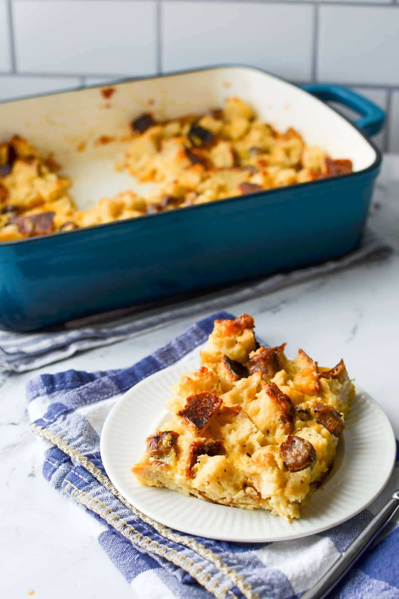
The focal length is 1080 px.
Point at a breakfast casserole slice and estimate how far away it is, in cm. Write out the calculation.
Position in the image: (249, 426)
Edge pixels: (137, 478), (347, 377)
Apparent span = √((347 - 137)² + (478 - 377)²) = 233 px
Physical span ≈ 11.5 cm
Distance from the camera = focal length × physical span / apparent span = 1080 × 11.5 / 233 = 53.3 cm
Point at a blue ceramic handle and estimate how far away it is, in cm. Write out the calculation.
Position in the image: (353, 103)
Edge pixels: (304, 85), (383, 124)
Apparent span = √((383 - 304)² + (124 - 85)²) = 88 px
Physical span ≈ 6.3 cm
Distance from the camera = focal length × physical span / apparent span = 1080 × 6.3 / 88 = 77.3 cm
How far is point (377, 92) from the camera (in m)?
0.85
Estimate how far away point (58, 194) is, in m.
0.75
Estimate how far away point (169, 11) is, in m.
0.84
